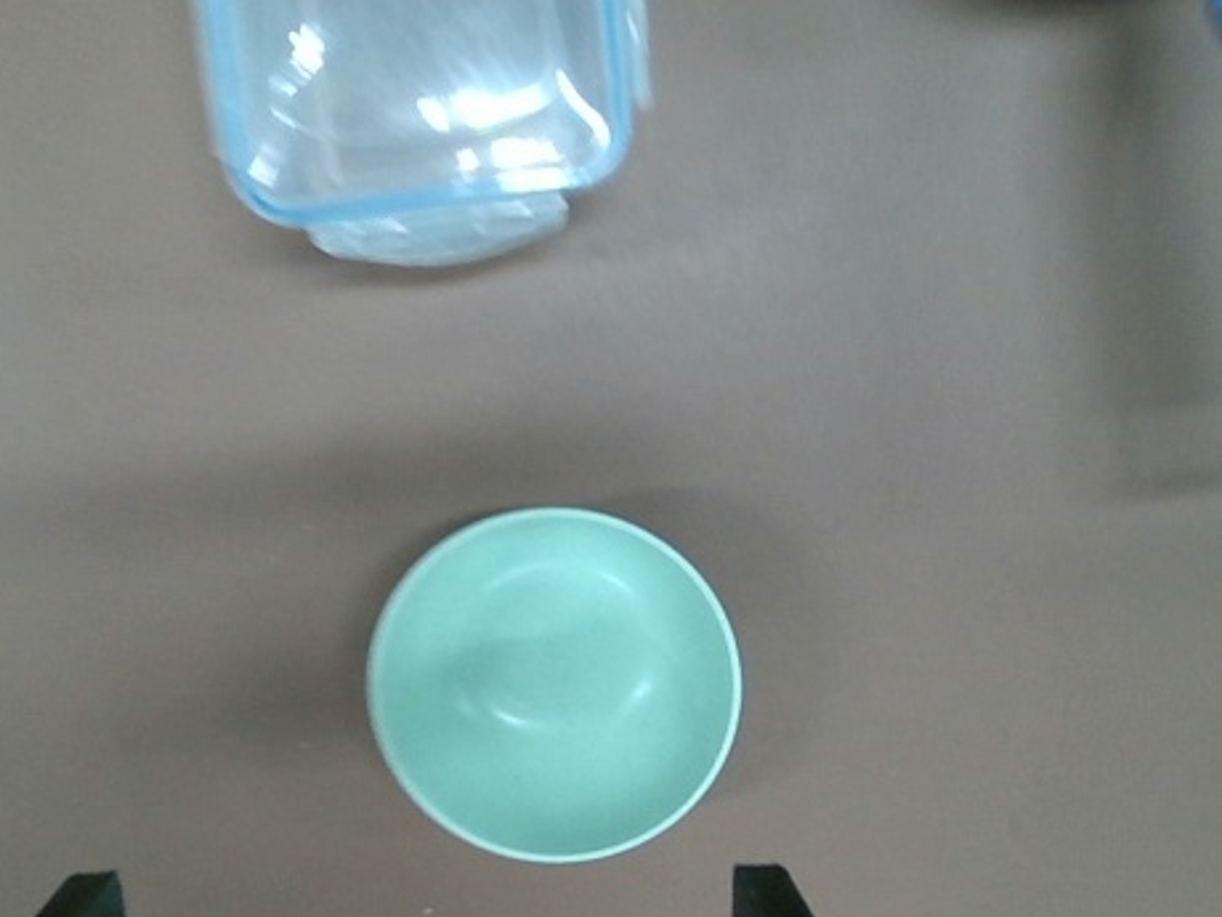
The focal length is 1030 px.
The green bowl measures 13.8 centimeters across.
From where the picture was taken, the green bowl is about 40.9 centimeters away.
